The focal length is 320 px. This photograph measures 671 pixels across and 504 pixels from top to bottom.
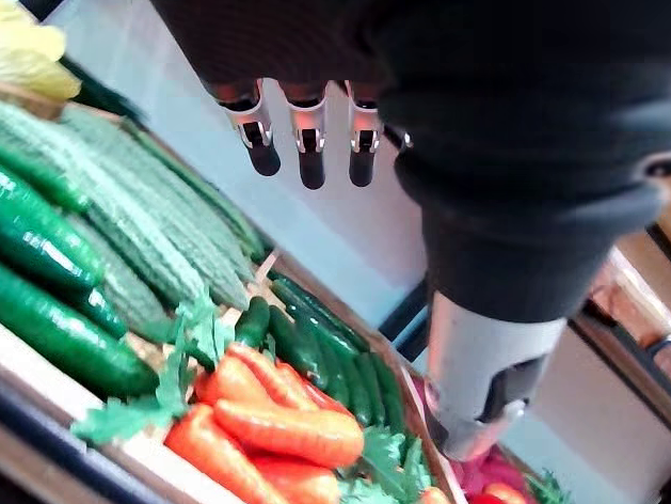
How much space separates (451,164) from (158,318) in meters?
0.31

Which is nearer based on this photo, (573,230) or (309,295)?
(573,230)

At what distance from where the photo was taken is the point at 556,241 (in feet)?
0.20

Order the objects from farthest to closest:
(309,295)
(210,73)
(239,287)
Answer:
(309,295) > (239,287) > (210,73)

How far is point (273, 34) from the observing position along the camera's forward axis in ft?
0.24

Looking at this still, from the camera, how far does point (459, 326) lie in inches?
3.13

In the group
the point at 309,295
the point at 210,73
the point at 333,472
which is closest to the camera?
the point at 210,73

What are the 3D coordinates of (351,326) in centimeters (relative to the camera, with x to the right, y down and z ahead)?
(3.9, 17.5, 75.5)

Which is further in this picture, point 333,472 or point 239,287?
point 239,287

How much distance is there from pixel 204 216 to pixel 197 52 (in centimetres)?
40.0

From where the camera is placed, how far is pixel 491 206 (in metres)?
0.06

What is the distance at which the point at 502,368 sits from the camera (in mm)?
81

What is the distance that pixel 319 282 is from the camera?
765 millimetres

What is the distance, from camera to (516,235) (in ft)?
0.20

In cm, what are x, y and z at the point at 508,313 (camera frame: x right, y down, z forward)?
(3.9, 1.4, 7.2)

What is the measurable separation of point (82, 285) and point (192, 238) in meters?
0.14

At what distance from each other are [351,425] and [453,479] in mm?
281

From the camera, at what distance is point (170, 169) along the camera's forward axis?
51.5 centimetres

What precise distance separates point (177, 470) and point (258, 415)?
0.190 ft

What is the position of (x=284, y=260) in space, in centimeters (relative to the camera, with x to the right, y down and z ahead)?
(-11.6, 1.9, 74.2)

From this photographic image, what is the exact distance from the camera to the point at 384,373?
2.000 ft

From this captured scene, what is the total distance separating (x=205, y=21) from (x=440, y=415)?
12.4 centimetres

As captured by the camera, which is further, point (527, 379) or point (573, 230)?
point (527, 379)
